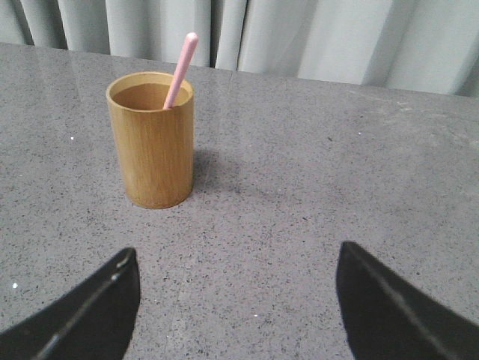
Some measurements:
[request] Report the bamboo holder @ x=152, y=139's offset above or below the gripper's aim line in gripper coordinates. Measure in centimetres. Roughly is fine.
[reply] Move 2cm down.
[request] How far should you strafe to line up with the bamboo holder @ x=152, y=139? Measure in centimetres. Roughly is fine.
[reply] 8cm to the left, roughly.
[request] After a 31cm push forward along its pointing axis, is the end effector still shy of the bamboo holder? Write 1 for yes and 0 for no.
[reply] 0
